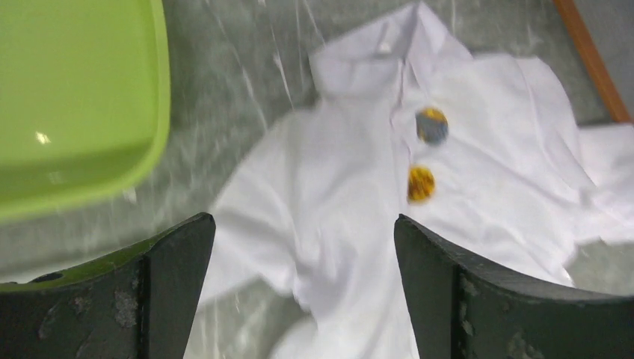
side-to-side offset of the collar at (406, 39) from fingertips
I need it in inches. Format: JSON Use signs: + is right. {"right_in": 4.3}
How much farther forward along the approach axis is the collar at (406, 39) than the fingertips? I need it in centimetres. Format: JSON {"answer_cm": 29.2}
